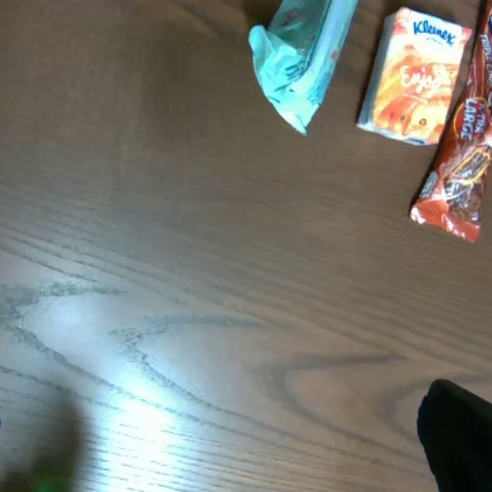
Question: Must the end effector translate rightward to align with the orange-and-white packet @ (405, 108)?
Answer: yes

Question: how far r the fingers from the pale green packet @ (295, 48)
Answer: That's about 23.3 centimetres.

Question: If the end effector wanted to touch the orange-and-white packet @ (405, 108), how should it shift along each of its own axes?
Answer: The gripper should go 12.6 centimetres to the right, 2.7 centimetres up and 22.2 centimetres forward.

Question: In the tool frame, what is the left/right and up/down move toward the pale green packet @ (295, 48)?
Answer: The alignment correction needed for the pale green packet @ (295, 48) in the end effector's frame is 5.3 centimetres to the right and 6.2 centimetres up.

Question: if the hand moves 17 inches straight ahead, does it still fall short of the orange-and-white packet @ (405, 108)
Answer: no

